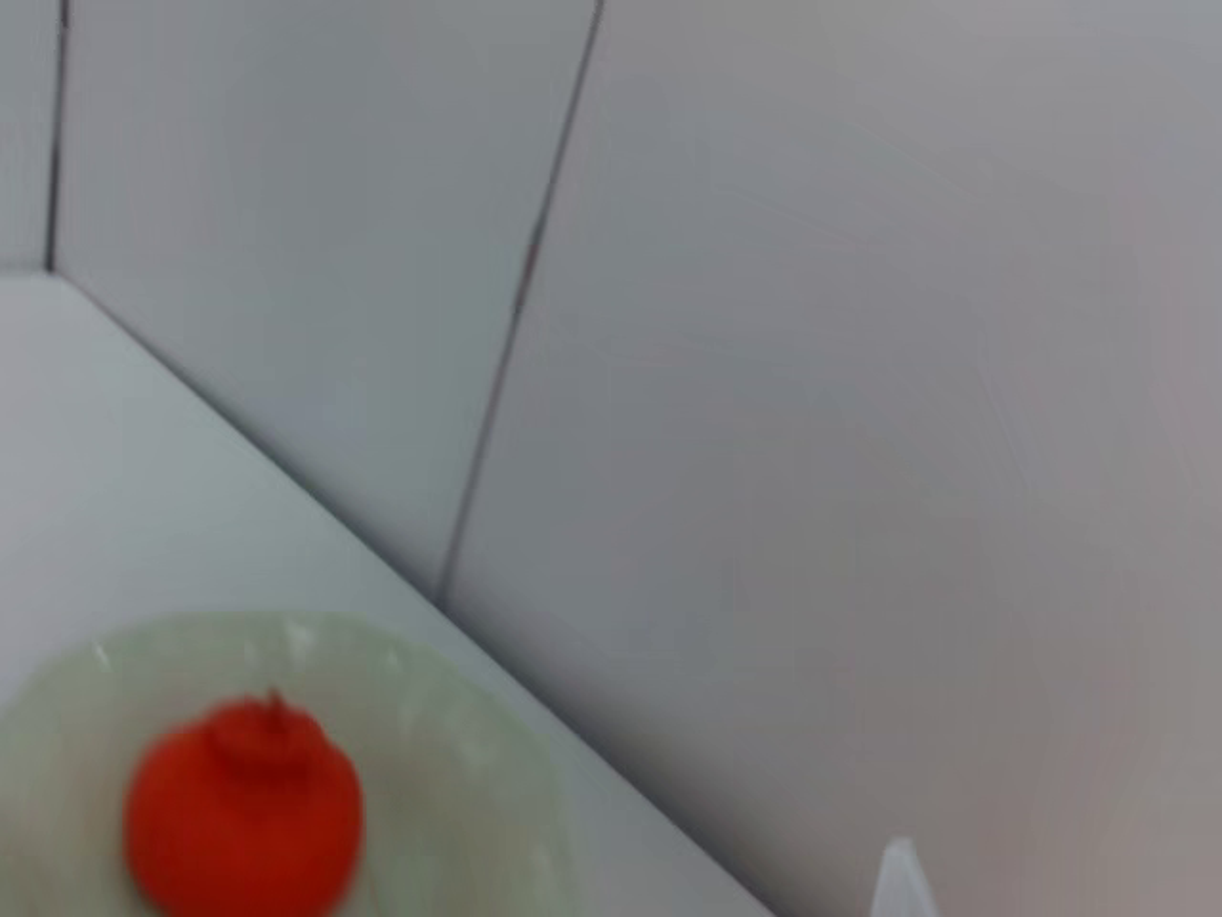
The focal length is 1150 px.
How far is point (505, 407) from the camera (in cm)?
59.0
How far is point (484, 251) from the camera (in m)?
0.57
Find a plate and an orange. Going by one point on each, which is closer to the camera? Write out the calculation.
Plate: at (461, 784), depth: about 49.0 cm
Orange: at (245, 812), depth: about 41.2 cm
Depths: 41.2 < 49.0
Answer: orange
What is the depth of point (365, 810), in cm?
48.0
